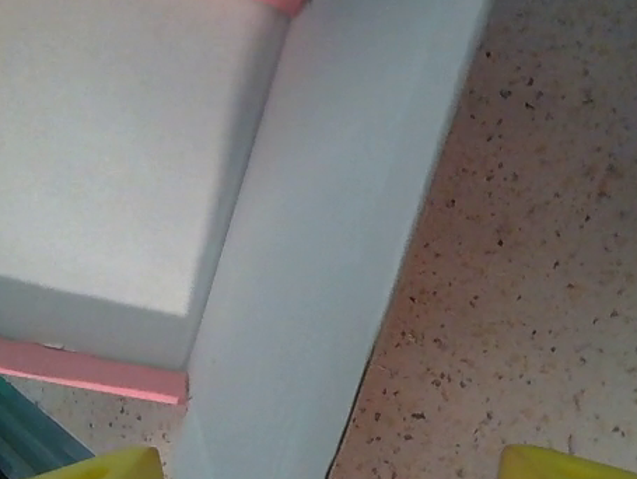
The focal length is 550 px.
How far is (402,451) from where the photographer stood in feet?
0.672

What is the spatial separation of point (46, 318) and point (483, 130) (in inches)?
8.39

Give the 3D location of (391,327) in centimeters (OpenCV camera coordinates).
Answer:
(3.0, 3.6, 22.2)

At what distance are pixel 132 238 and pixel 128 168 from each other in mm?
33

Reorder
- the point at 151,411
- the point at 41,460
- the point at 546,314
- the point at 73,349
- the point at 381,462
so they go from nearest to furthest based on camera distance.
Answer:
1. the point at 546,314
2. the point at 381,462
3. the point at 73,349
4. the point at 151,411
5. the point at 41,460

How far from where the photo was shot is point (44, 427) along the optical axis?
0.357 metres

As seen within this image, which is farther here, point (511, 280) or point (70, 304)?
point (70, 304)

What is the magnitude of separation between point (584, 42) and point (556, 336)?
110 millimetres

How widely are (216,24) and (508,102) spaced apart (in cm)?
13.6

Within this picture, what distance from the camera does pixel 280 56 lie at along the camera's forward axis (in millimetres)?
272

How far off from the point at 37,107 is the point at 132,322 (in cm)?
10.7

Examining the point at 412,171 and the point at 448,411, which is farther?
the point at 448,411

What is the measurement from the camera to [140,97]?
252 millimetres

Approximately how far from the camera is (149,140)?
0.257 m

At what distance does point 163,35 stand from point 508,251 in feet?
0.580

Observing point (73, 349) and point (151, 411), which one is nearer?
point (73, 349)

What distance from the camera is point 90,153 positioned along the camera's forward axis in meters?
0.250

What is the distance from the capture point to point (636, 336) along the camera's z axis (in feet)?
0.557

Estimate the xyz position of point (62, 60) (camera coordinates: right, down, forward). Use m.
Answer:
(-0.111, -0.077, 0.240)

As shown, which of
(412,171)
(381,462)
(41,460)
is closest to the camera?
(412,171)

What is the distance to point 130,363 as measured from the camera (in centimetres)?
27.2

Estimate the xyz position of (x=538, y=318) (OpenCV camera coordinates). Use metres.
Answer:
(0.077, 0.028, 0.189)

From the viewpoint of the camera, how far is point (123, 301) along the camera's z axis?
26.6 cm
